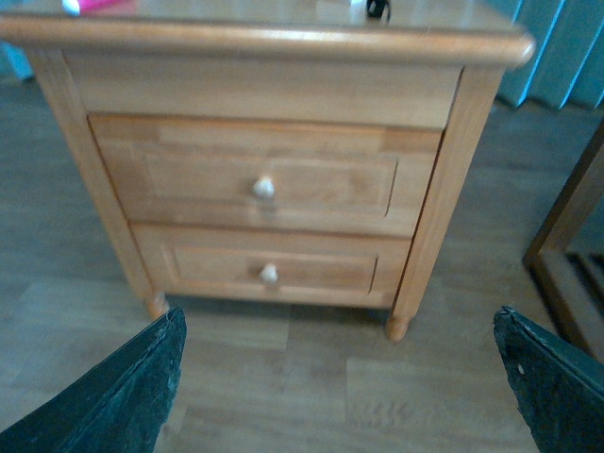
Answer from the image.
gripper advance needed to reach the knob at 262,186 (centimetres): 32.0
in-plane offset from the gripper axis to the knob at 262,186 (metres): left 0.054; down 0.100
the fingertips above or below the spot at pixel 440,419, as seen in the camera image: above
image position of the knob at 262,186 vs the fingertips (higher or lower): higher
